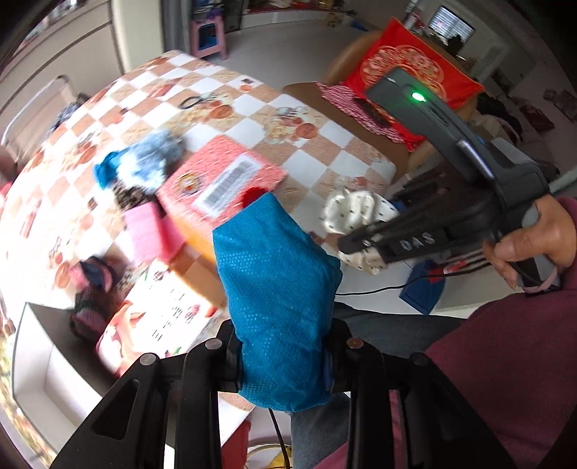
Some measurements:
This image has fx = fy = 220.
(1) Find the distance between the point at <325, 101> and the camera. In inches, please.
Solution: 23.5 in
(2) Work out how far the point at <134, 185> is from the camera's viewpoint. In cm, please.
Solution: 24.6 cm
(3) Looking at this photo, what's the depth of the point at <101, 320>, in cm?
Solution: 19.8 cm
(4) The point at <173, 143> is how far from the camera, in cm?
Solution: 29.1 cm
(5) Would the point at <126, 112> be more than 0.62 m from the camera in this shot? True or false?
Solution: False
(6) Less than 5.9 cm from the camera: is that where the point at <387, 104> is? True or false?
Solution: False
